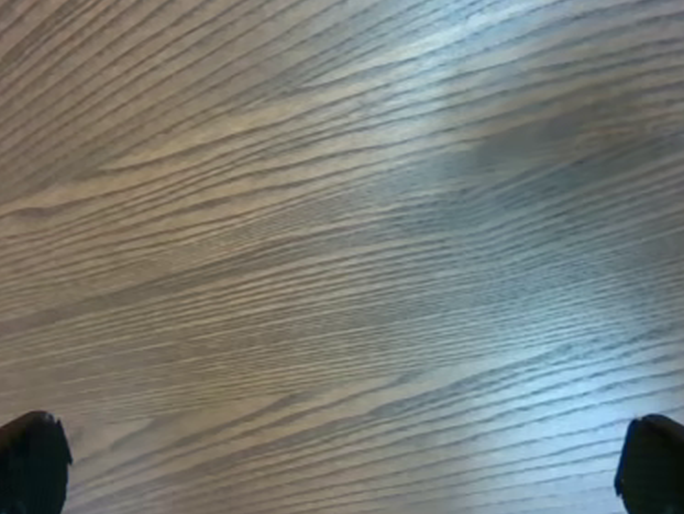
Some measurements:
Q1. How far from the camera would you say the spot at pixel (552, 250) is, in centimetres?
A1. 28.3 centimetres

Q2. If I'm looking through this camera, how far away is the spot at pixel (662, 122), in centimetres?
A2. 24.9 centimetres

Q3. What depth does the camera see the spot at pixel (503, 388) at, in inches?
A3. 12.5 inches

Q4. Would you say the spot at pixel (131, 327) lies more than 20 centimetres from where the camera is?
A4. yes

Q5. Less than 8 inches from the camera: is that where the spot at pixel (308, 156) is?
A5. no

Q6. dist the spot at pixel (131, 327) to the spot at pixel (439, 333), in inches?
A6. 7.7 inches

